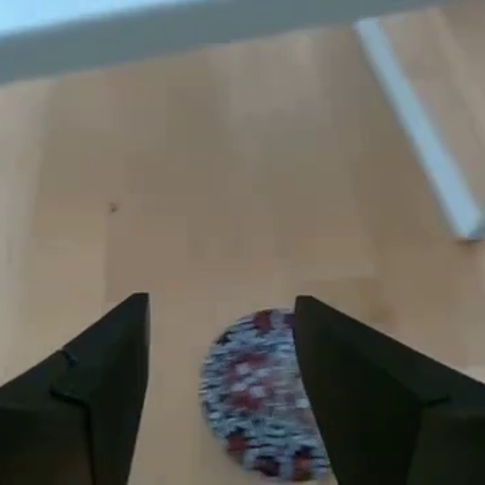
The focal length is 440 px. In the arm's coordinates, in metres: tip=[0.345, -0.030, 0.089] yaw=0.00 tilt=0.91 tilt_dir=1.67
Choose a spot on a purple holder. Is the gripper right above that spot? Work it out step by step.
Purple holder: pixel (262, 391)
Spot straight below the gripper: (235, 378)
Offset right in the picture: about 0.009 m
Offset up in the picture: about -0.005 m
Picture right, in the arm's axes = (cos(yaw), sin(yaw)) = (cos(0.00), sin(0.00)) = (1.000, 0.000)
Picture up, in the arm's axes = (-sin(yaw), cos(yaw)) = (0.000, 1.000)
Move = offset right * picture right + offset up * picture up = 0.009 * (1.000, 0.000) + (-0.005) * (0.000, 1.000) = (0.009, -0.005) m
Target = tip + move = (0.345, -0.030) + (0.009, -0.005) = (0.354, -0.035) m
Length of the move = sqrt(0.009^2 + (-0.005)^2) = 0.010 m
Lined up (within 0.02 m)? 0.010 < 0.02, so yes
